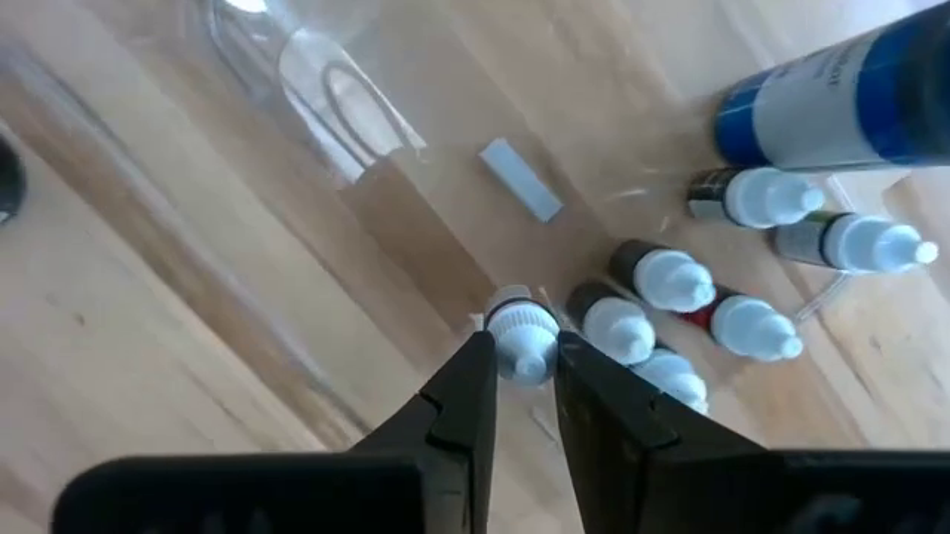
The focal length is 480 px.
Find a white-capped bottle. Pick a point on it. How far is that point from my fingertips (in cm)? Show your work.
Where the fingertips would meet: pixel (529, 349), depth ≈ 10.9 cm
White-capped bottle: pixel (855, 244), depth ≈ 14.4 cm
Forward = object depth − fingertip depth = 14.4 − 10.9 = 3.5 cm
Right of the fingertips ≈ 10.3 cm
Down from the fingertips ≈ -2.6 cm
Straight-line distance = √(forward² + right² + down²) = √(3.5² + 10.3² + (-2.6)²) = 11.2 cm
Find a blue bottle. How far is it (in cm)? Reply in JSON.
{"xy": [846, 110], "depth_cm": 11.5}
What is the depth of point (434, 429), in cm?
6.4
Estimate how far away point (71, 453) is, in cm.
16.9
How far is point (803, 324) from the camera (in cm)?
18.9
